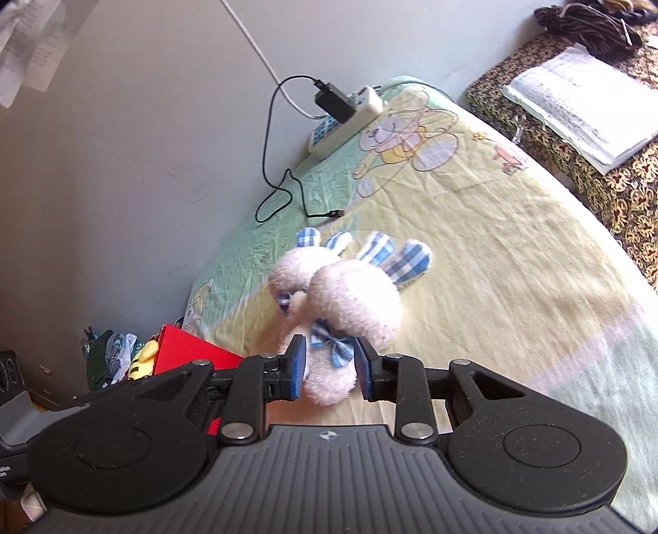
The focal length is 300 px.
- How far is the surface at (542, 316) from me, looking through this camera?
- about 6.4 in
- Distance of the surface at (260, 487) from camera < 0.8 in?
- no
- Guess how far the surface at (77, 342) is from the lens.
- about 39.7 in
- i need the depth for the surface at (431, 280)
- about 9.9 in
